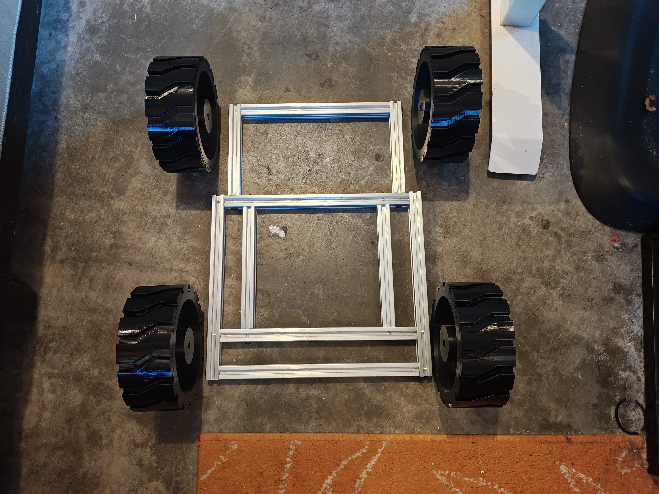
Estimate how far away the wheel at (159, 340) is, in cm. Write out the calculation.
Opposite edges: (159, 285), (159, 410)
Actual size: about 17.9 cm
Size in the image = 410 - 285 = 125 px
Focal length: about 480 px
Distance from the camera = focal length * actual size / size in the image = 480 * 17.9 / 125 = 68.7 cm
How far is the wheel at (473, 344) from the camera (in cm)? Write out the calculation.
Opposite edges: (473, 282), (473, 407)
Actual size: about 17.9 cm
Size in the image = 407 - 282 = 125 px
Distance from the camera = focal length * actual size / size in the image = 480 * 17.9 / 125 = 68.7 cm
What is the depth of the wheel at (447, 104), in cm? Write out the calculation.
Opposite edges: (447, 45), (447, 162)
Actual size: about 18.6 cm
Size in the image = 162 - 45 = 117 px
Distance from the camera = focal length * actual size / size in the image = 480 * 18.6 / 117 = 76.3 cm
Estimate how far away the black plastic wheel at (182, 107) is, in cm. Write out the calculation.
Opposite edges: (181, 56), (181, 171)
Actual size: about 18.2 cm
Size in the image = 171 - 56 = 115 px
Distance from the camera = focal length * actual size / size in the image = 480 * 18.2 / 115 = 76.0 cm
